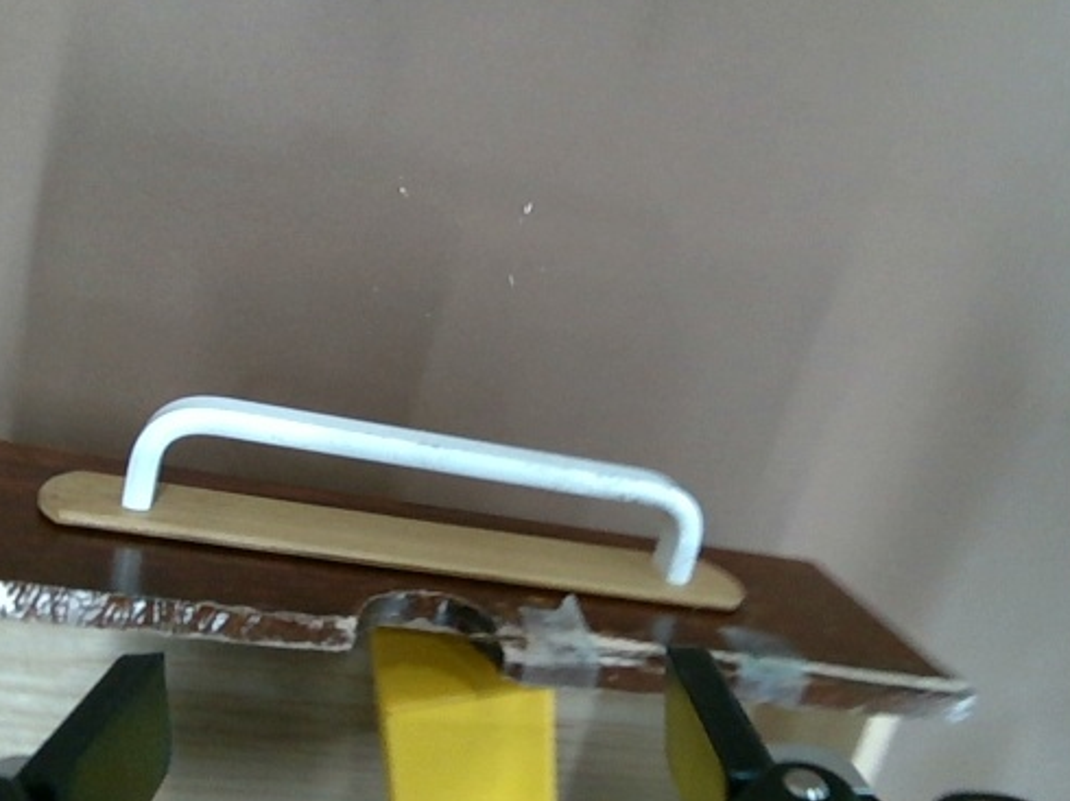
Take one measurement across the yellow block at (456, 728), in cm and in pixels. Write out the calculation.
Actual span ≈ 4.8 cm
Endpoints: (383, 737), (552, 718)
Span in pixels = √((552 − 383)² + (737 − 718)²) = 170 px
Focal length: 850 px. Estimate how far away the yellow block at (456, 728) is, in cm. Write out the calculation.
Depth = focal length × actual span / span in pixels = 850 × 4.8 / 170 = 24.0 cm
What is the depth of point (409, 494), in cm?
39.8
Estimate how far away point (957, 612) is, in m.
0.49
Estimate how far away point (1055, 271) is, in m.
0.43
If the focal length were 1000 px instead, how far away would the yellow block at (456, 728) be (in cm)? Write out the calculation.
Depth = focal length × actual span / span in pixels = 1000 × 4.8 / 170 = 28.2 cm
